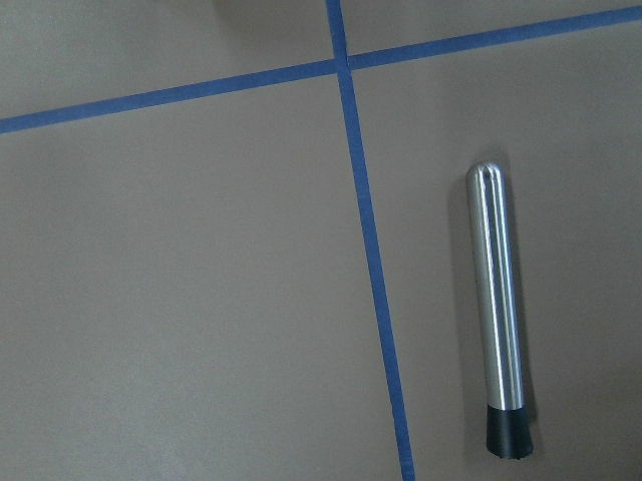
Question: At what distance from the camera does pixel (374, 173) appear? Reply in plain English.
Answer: About 0.333 m.

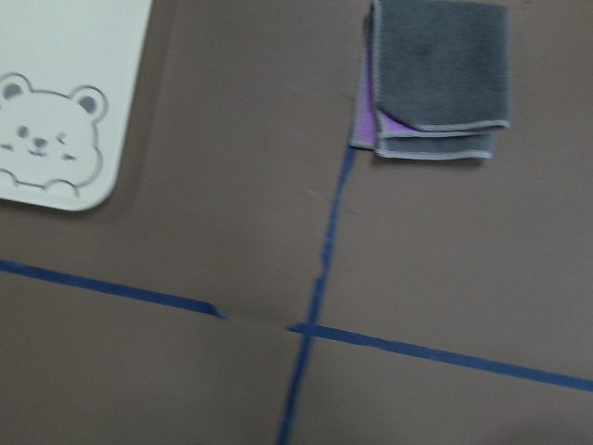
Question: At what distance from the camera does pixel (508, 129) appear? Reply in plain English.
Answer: About 0.378 m.

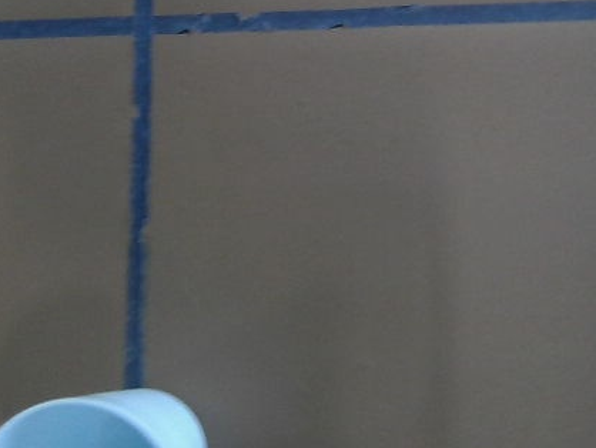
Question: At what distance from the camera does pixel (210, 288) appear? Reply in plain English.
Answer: About 0.312 m.

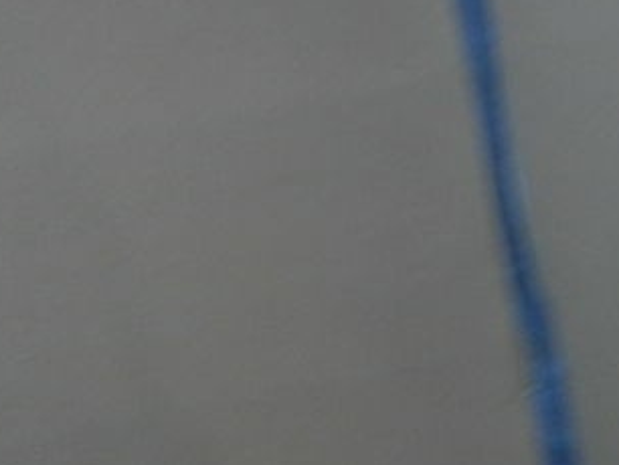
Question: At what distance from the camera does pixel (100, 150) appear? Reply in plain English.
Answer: About 0.249 m.

